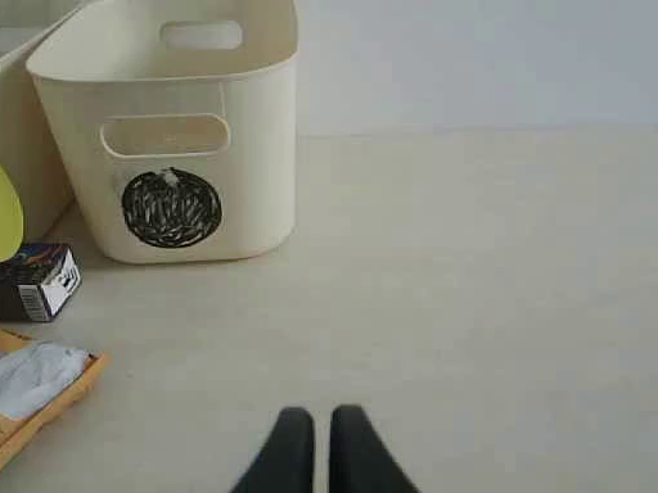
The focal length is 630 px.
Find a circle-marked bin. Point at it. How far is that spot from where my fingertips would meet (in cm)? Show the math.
Where the fingertips would meet: pixel (325, 449), depth ≈ 12.0 cm
Circle-marked bin: pixel (168, 95), depth ≈ 38.6 cm
Ahead = object depth − fingertip depth = 38.6 − 12.0 = 26.6 cm
Right of the fingertips ≈ -9.6 cm
Down from the fingertips ≈ -14.4 cm
Total distance = √(ahead² + right² + down²) = √(26.6² + (-9.6)² + (-14.4)²) = 31.7 cm
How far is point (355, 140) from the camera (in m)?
0.663
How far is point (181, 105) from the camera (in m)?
0.391
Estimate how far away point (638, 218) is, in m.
0.518
